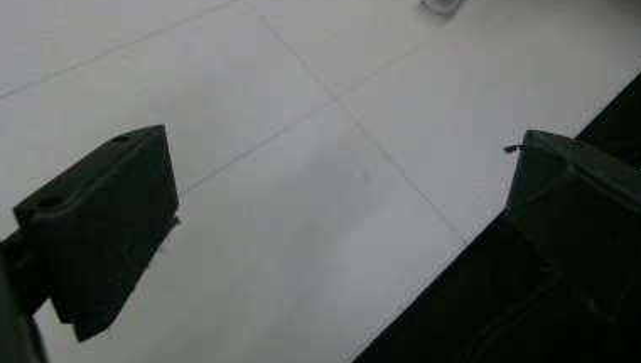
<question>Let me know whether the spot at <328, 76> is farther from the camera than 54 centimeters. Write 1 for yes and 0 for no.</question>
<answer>0</answer>
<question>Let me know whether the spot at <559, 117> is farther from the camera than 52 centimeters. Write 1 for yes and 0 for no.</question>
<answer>0</answer>
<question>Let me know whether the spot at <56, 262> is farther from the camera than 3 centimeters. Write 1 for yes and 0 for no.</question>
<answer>1</answer>
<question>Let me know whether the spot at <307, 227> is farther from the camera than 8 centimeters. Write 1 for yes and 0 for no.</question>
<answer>1</answer>
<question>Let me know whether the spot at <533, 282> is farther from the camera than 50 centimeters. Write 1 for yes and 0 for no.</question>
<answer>0</answer>
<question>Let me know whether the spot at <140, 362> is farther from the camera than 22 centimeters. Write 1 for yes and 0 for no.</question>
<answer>0</answer>
